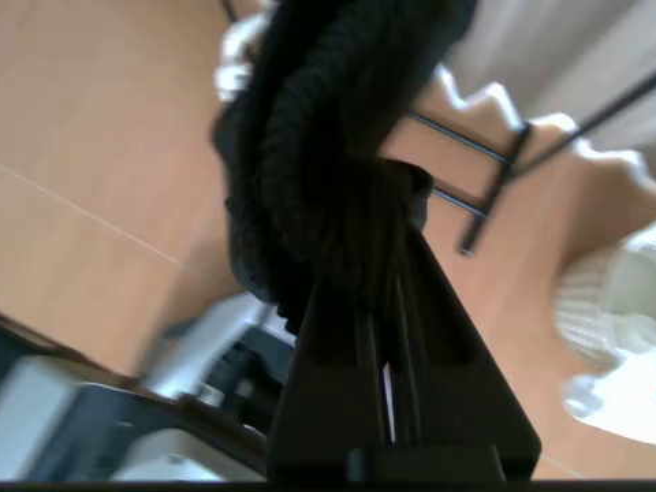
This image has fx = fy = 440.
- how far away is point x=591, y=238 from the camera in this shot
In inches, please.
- 47.4 in
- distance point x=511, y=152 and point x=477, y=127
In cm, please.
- 12.0 cm
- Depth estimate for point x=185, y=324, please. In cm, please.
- 123.6 cm
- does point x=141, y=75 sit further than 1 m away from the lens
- yes
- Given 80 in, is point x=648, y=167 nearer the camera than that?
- yes
